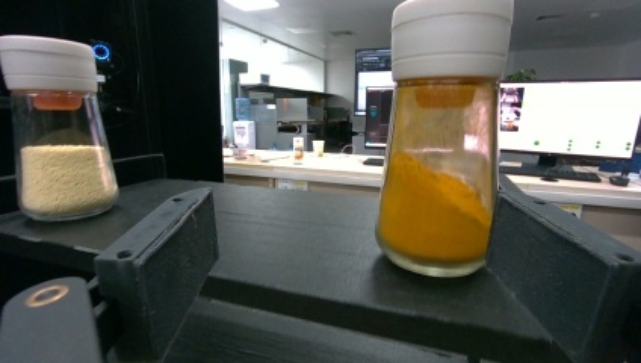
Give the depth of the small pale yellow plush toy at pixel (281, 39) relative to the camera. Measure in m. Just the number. No small pale yellow plush toy visible.
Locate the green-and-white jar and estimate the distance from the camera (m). No green-and-white jar in this image.
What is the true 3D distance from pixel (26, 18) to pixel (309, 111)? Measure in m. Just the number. 4.36
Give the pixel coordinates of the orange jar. (442, 173)
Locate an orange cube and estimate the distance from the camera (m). Not visible.
